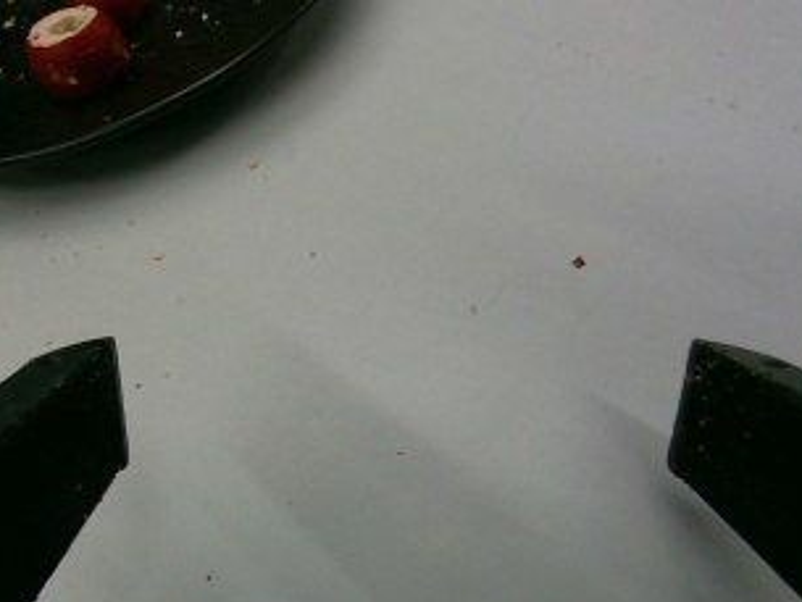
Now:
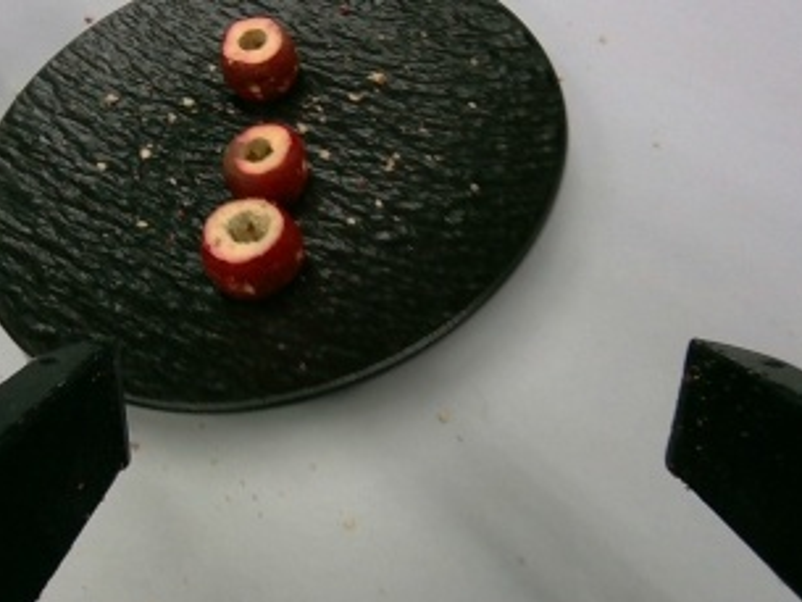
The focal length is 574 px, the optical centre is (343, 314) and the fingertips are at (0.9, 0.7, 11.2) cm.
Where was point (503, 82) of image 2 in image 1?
out of view
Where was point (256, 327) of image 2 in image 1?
[81, 113]
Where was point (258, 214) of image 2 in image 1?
[79, 17]
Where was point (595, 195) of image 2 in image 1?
out of view
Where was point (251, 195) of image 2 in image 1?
[75, 5]
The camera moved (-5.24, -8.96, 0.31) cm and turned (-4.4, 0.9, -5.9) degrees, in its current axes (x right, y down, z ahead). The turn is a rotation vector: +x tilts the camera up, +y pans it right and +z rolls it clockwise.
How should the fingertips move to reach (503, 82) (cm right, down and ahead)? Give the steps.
Same point in image 1: out of view, so can't triangulate
Estimated depth ≈ 19.8 cm
Right of the camera = (x - centre x) · depth / focal length = (503 - 343) · 19.8 / 574 = 5.5 cm
Down from the camera = (y - centre y) · depth / focal length = (82 - 314) · 19.8 / 574 = -8.0 cm
From the fingertips = (right, down, depth) - fingertips = (5.5, -8.0, 19.8) - (0.9, 0.7, 11.2) = (4.6, -8.7, 8.6) cm
Is that point where the fingertips would close? no
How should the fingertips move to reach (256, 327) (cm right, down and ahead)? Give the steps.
Same point in image 1: (81, 113)
Lens distortion: small
With the camera's turn undone = (81, 113) rotated by (4.4, -0.9, 5.9) degrees = (87, 33)
Disparity in y = 33 - 327 = -294 px
Pixels from centre = 33 - 314 = -281 px
Depth = (focal length · move down - pixels from centre · move ahead) / disparity = (574 · (-8.96) - (-281) · 0.31) / (-294) = (-5143.04 - (-87.11)) / (-294) = -5055.93 / (-294) = 17.2 cm
Right of the camera = (x - centre x) · depth / focal length = (256 - 343) · 17.2 / 574 = -2.6 cm
Down from the camera = (y - centre y) · depth / focal length = (327 - 314) · 17.2 / 574 = 0.4 cm
From the fingertips = (right, down, depth) - fingertips = (-2.6, 0.4, 17.2) - (0.9, 0.7, 11.2) = (-3.5, -0.3, 6.0) cm
Is that point where the fingertips would close? no
